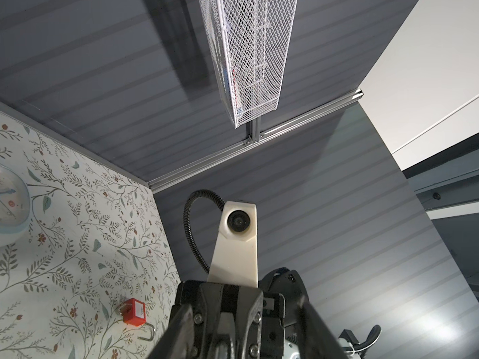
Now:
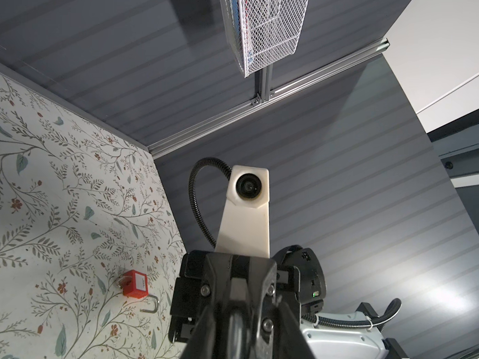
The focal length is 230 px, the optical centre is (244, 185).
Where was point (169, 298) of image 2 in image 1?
[164, 327]
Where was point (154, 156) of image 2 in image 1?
[153, 191]
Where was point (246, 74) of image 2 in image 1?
[236, 125]
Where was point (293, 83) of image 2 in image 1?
[281, 126]
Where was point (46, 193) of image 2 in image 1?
[64, 228]
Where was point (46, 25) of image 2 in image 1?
[74, 91]
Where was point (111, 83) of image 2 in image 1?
[121, 131]
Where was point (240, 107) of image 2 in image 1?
[233, 147]
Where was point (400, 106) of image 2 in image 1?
[376, 146]
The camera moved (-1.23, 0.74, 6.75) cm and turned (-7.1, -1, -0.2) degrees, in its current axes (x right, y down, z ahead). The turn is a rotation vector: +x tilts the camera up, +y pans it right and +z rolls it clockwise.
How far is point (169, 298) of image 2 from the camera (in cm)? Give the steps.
Same point in image 1: (164, 327)
Lens distortion: small, but non-square pixels can throw off triangulation
Depth ≈ 54.7 cm
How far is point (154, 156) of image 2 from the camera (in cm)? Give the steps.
Same point in image 1: (153, 191)
Lens distortion: small
Without the rotation = (153, 191) rotated by (7.1, 1, 0.2) degrees = (157, 162)
Shift in y = 162 − 156 = 6 px, too small to triangulate
Depth ≈ 85.6 cm
